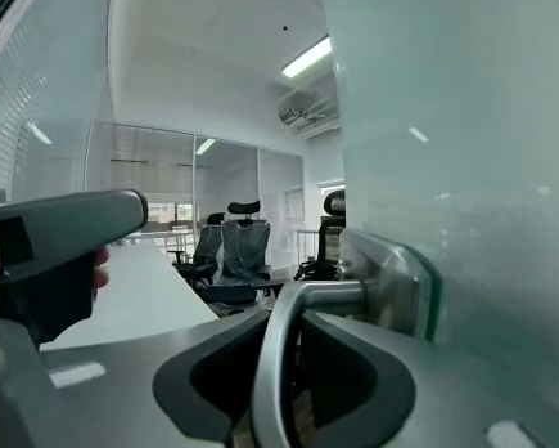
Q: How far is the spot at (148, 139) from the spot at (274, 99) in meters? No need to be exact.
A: 2.7 m.
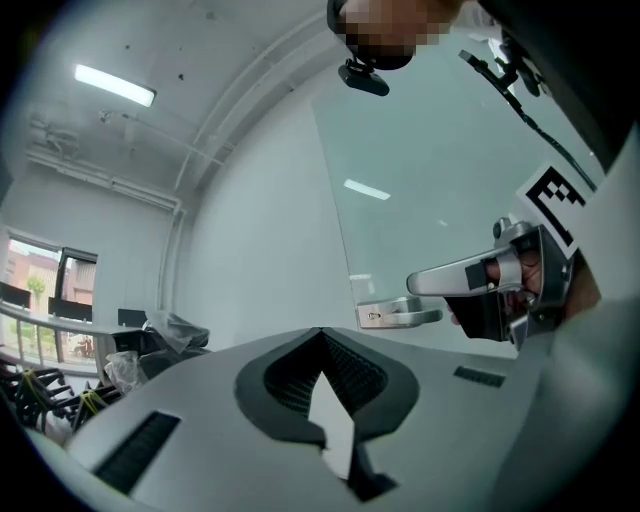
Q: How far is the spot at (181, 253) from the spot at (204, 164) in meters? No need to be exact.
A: 1.7 m.
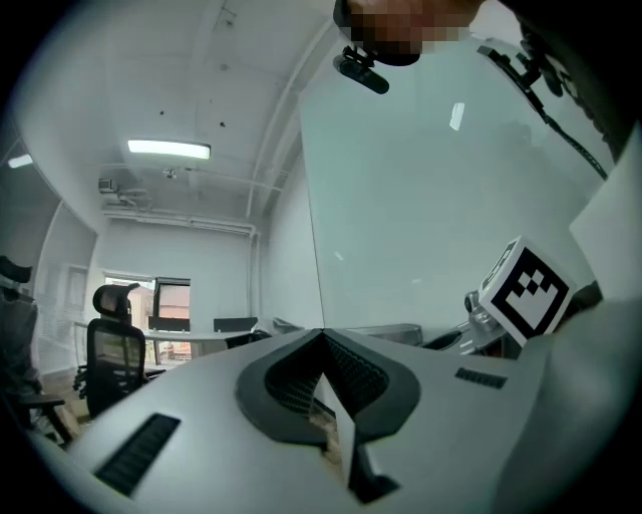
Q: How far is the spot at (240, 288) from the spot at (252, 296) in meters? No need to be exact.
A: 0.3 m.
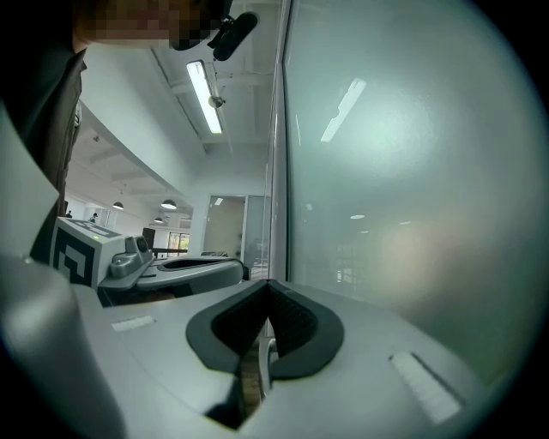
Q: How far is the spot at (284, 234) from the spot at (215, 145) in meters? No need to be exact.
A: 4.3 m.
